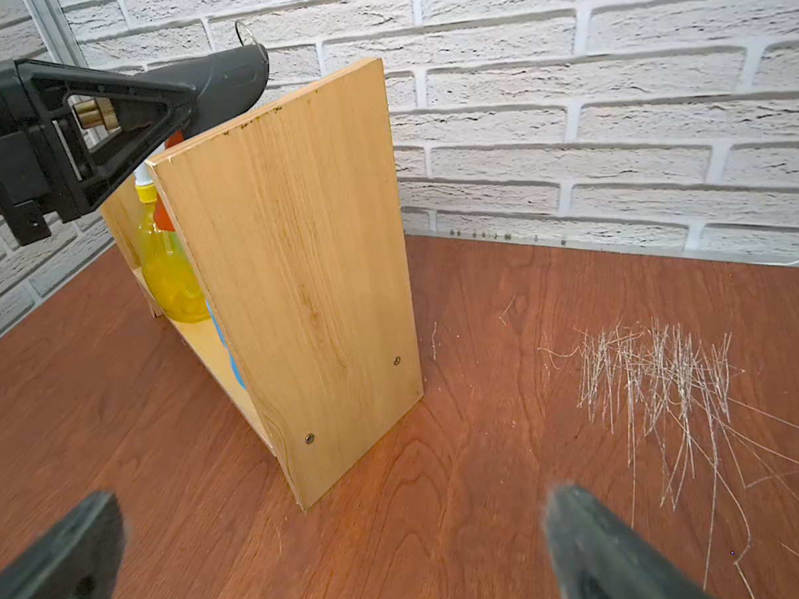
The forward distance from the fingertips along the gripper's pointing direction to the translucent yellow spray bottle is 334 mm.
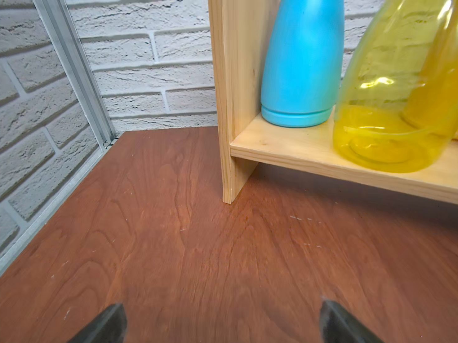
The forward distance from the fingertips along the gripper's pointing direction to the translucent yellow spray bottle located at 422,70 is 84 mm.
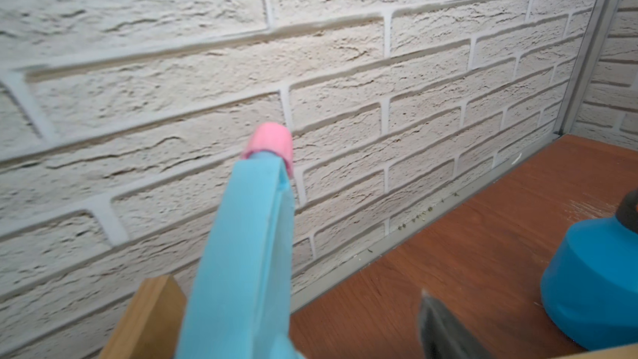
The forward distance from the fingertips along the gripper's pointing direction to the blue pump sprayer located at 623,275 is 91 mm.
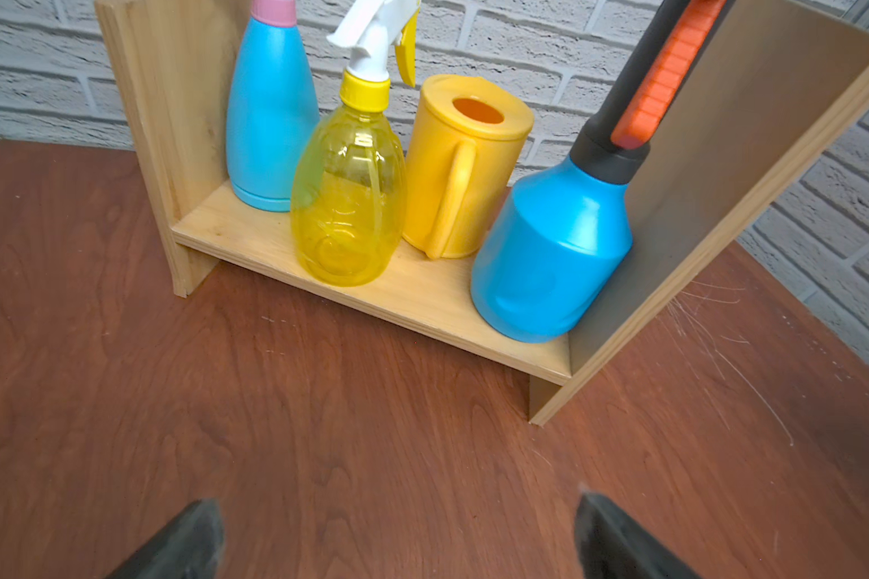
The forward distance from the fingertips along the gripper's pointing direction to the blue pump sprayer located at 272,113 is 259 mm.
